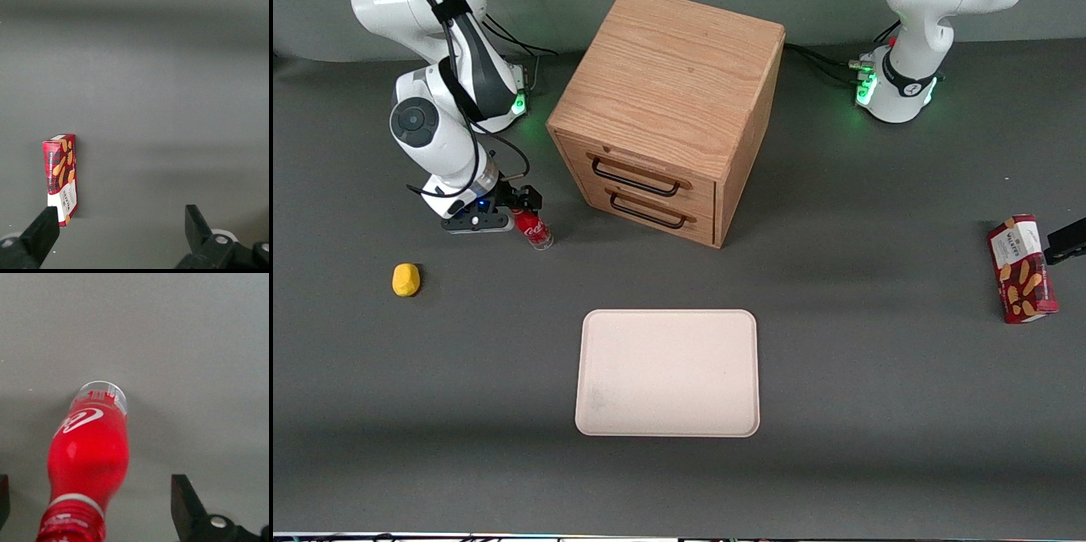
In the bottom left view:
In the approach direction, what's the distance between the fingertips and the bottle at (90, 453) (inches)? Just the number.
0.3
